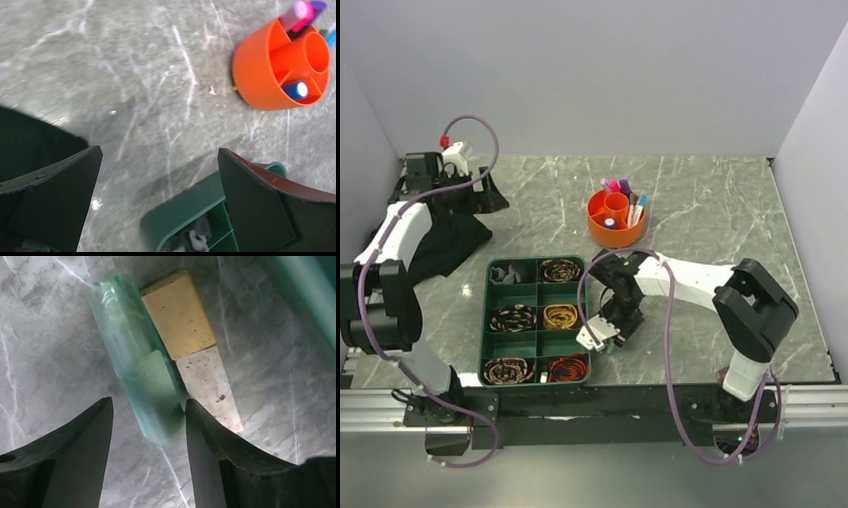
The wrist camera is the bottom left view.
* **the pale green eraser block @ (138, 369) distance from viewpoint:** 5.1 in
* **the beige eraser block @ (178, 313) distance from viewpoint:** 4.9 in
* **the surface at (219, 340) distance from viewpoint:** 5.7 in
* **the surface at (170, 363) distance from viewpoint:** 5.5 in
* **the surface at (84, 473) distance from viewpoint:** 3.9 in
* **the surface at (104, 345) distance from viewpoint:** 5.6 in
